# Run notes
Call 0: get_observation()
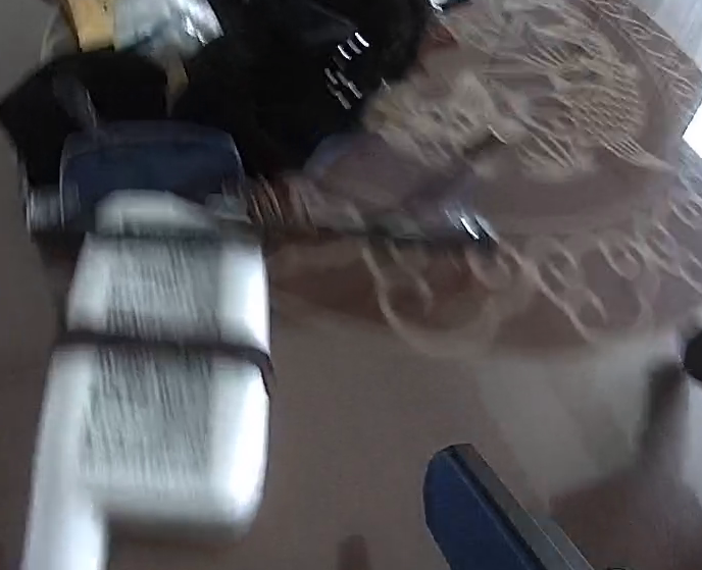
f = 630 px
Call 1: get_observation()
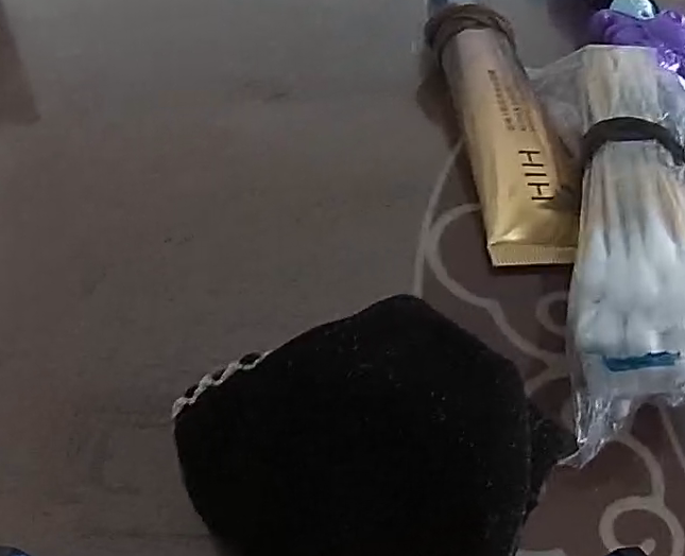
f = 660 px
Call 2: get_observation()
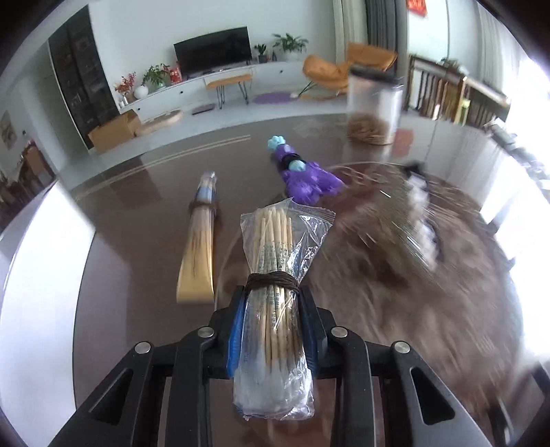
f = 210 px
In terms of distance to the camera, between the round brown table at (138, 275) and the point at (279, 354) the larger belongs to the round brown table at (138, 275).
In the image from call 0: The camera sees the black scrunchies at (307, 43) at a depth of 18 cm.
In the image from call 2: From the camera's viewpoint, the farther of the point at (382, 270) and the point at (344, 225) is the point at (344, 225).
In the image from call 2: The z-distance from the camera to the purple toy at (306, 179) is 21 cm.
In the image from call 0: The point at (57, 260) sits 17 cm from the camera.
